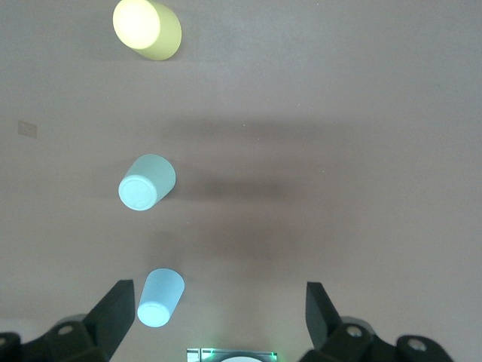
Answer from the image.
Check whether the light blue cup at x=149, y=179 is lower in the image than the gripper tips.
no

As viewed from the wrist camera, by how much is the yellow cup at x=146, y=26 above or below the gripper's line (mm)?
up 223 millimeters

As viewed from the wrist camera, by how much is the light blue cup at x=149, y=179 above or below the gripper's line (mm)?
up 35 millimeters

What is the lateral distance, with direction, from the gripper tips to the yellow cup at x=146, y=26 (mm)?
left 102 millimeters

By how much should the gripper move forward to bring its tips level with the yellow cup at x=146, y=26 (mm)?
209 millimeters

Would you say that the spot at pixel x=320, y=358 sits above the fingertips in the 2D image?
no

